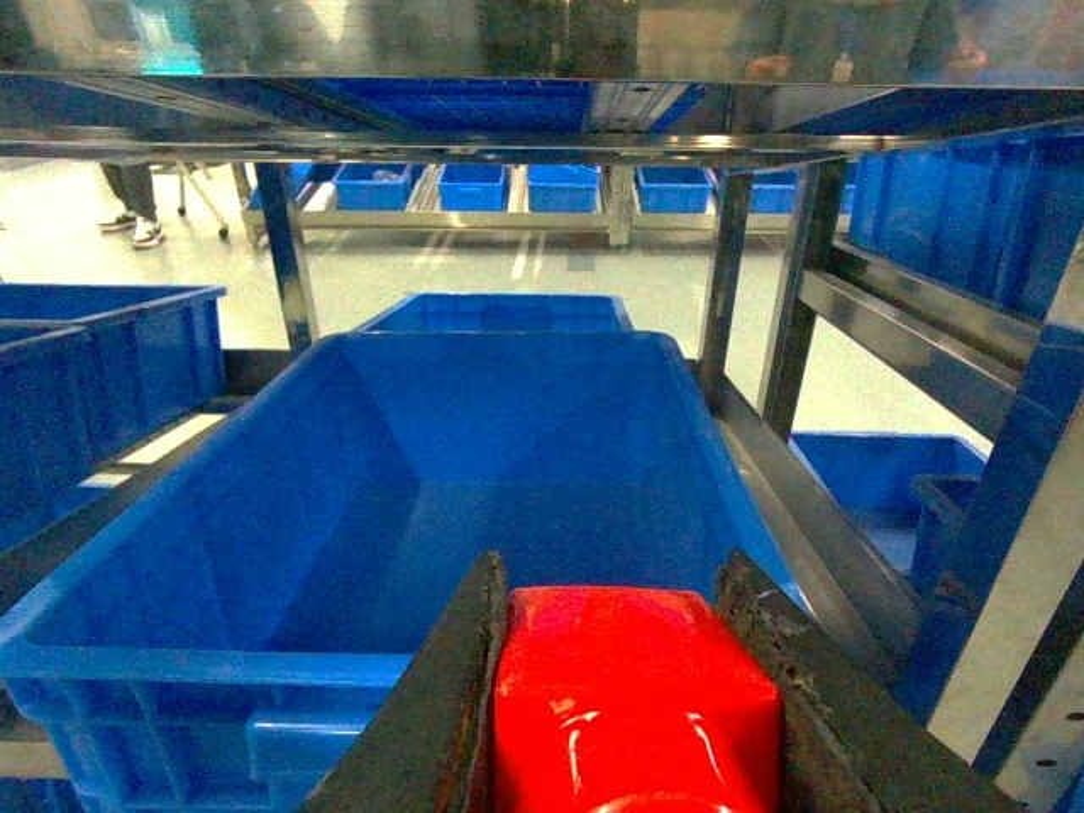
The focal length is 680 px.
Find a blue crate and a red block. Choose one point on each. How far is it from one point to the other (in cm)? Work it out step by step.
Blue crate: at (424, 492), depth ≈ 69.1 cm
Red block: at (634, 705), depth ≈ 7.0 cm
Difference across the image ≈ 14.2 cm
Depth difference = 69.1 - 7.0 = 62.1 cm
Total distance = √(difference across the image² + depth difference²) = √(14.2² + 62.1²) = 63.7 cm
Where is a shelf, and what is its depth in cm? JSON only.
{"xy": [790, 326], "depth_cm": 99.2}
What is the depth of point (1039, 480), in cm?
31.5
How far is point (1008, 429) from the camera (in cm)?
33.5
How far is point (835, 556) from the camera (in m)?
0.62
